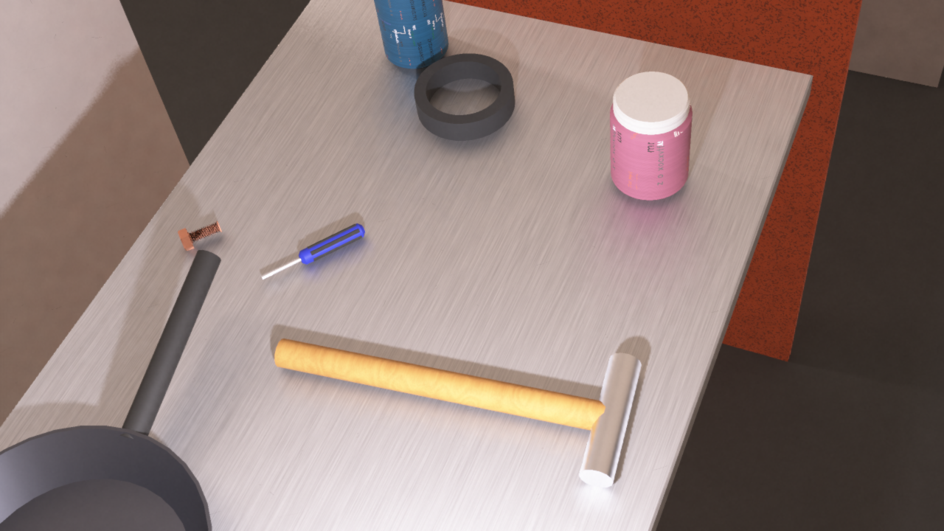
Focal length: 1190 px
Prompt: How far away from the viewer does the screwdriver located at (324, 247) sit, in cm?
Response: 109 cm

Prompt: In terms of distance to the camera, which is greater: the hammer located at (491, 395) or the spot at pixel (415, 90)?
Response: the spot at pixel (415, 90)

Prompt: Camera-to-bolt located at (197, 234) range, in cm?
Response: 112 cm

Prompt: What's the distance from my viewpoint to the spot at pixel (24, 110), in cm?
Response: 146 cm

